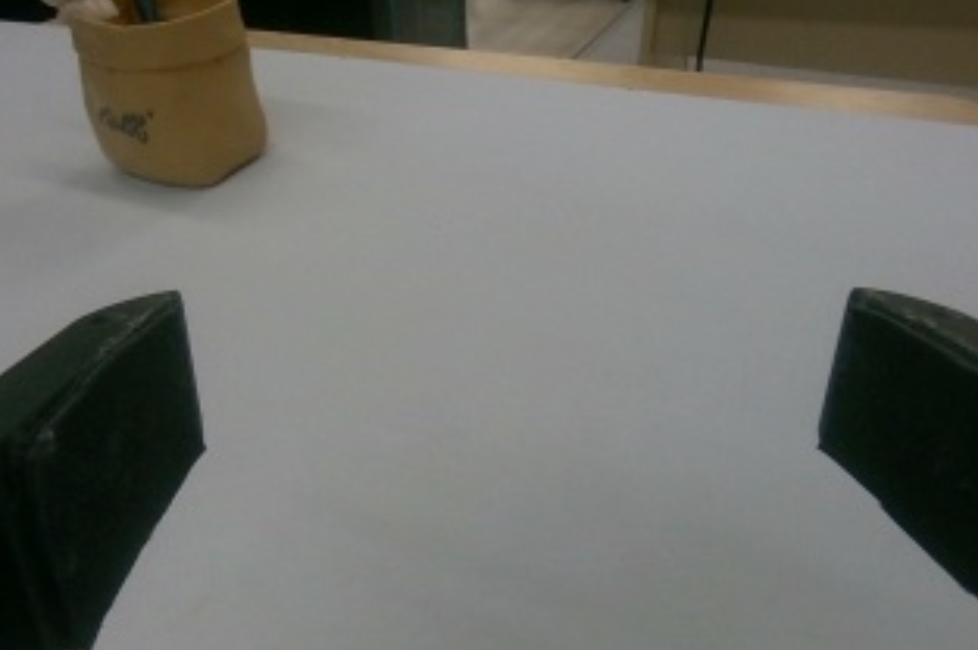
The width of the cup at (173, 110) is 3 inches.
